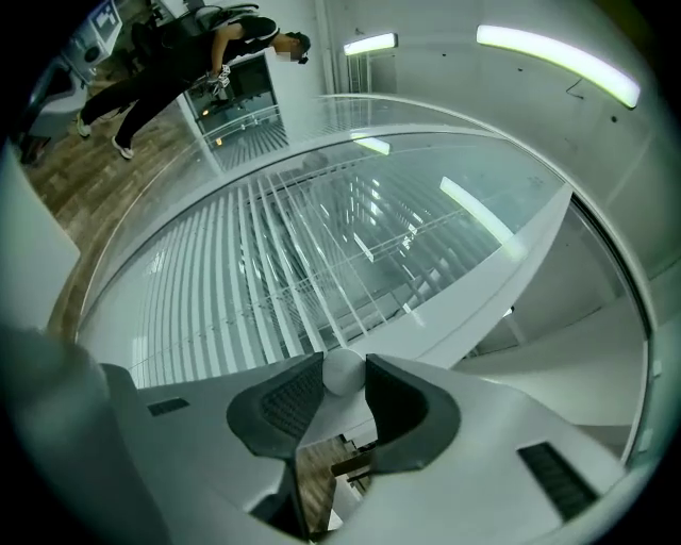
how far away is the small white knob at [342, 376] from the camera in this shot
approx. 4.2 in
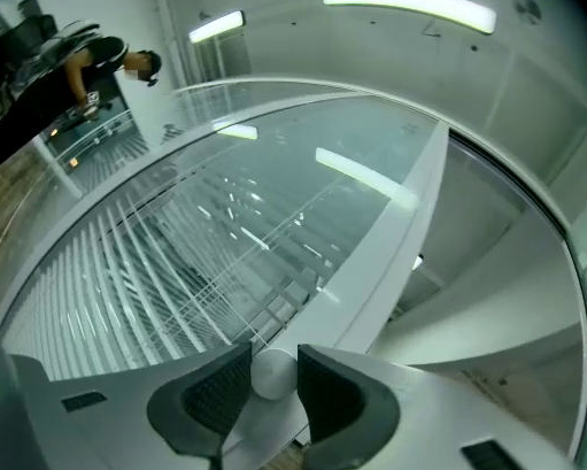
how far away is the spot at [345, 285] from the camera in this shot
approx. 5.4 in
